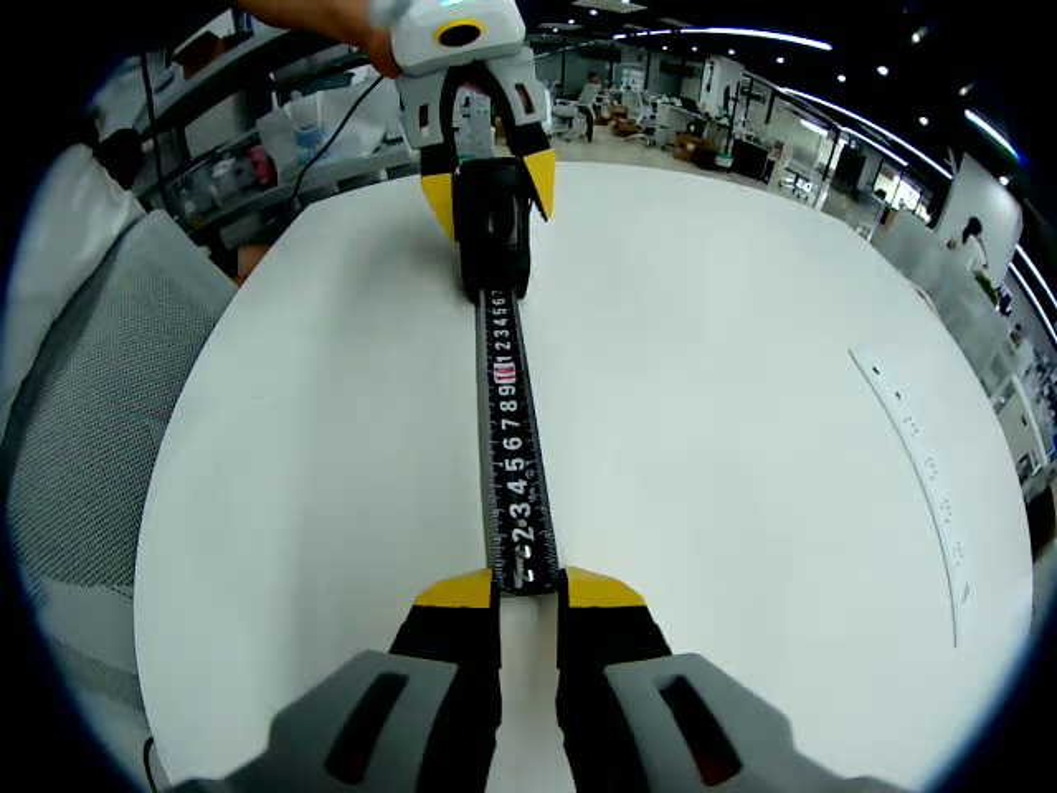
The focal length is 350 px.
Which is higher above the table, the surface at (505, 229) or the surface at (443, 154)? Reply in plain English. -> It's the surface at (443, 154).
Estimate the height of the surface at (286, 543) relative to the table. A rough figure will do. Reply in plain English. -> It's 0 inches up.
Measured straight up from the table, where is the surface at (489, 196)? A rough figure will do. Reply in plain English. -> It's 3 inches up.
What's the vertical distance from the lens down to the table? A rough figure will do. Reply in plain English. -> The camera is at 6 inches.
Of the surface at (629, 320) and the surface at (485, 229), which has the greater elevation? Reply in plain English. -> It's the surface at (485, 229).
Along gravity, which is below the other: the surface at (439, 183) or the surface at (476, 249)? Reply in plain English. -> The surface at (476, 249) is lower.
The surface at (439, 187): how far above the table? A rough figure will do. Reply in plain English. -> It's 3 inches up.
